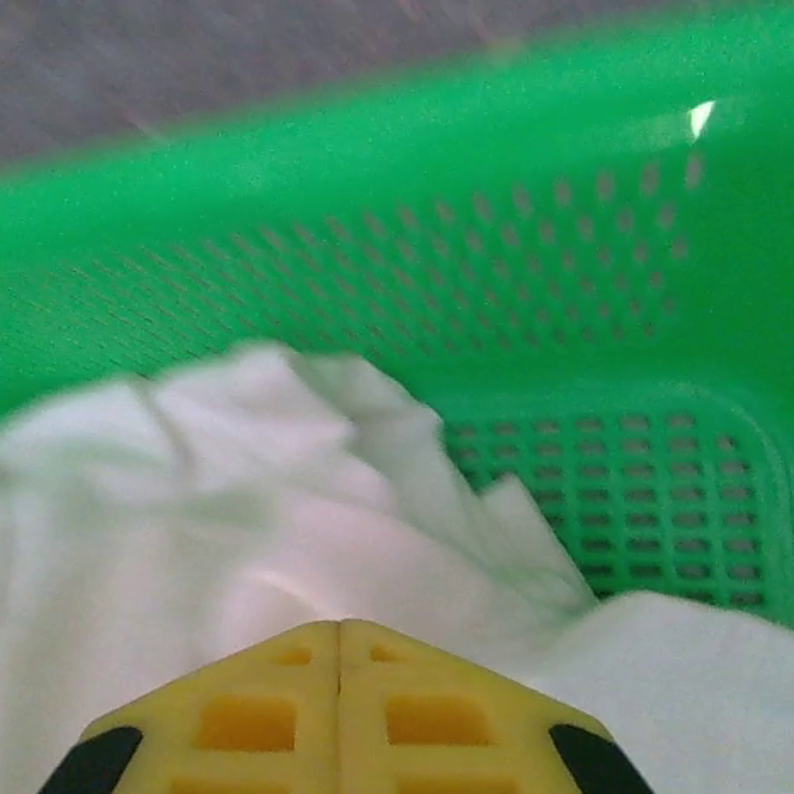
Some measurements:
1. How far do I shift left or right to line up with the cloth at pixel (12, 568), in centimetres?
9.1 cm left
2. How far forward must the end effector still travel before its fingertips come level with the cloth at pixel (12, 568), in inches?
3.0 in
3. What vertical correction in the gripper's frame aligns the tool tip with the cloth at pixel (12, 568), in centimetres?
4.9 cm down
